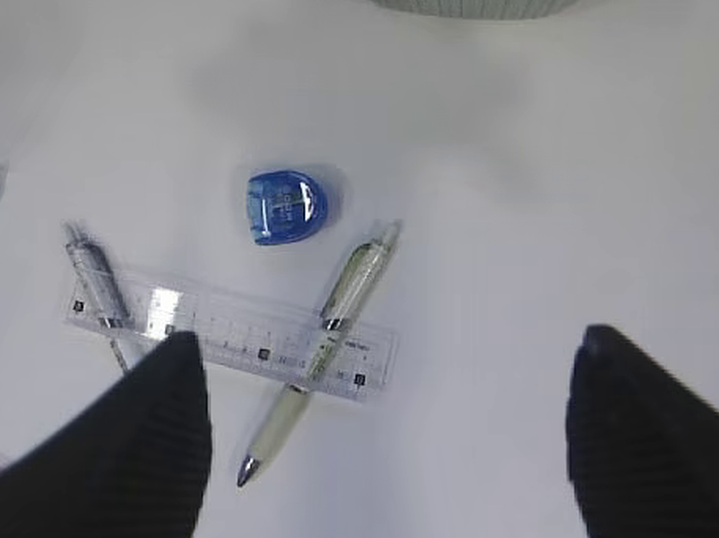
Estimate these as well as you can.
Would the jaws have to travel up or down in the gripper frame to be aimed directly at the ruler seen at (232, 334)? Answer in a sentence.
Shift down.

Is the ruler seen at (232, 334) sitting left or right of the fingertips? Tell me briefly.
Hmm, left.

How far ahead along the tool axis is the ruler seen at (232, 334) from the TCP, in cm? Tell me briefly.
Something like 23.3 centimeters.

